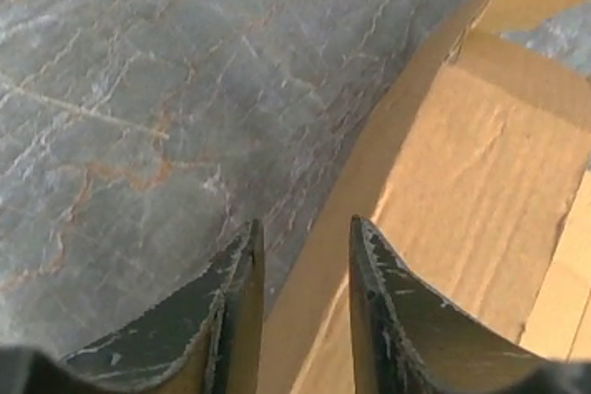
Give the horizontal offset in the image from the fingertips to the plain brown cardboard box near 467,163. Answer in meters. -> 0.045m to the right.
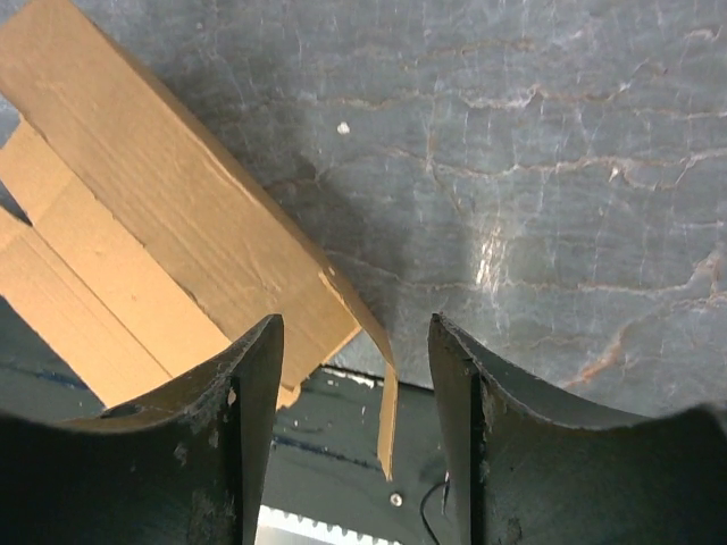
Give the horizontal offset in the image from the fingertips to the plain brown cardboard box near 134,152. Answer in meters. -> 0.095m to the left.
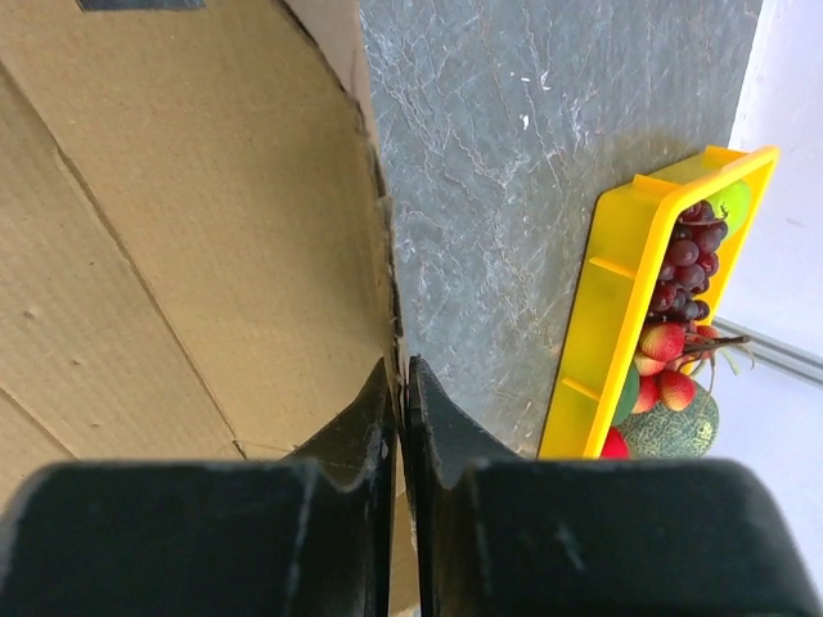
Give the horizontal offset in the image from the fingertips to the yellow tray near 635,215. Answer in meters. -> 0.169m to the right.
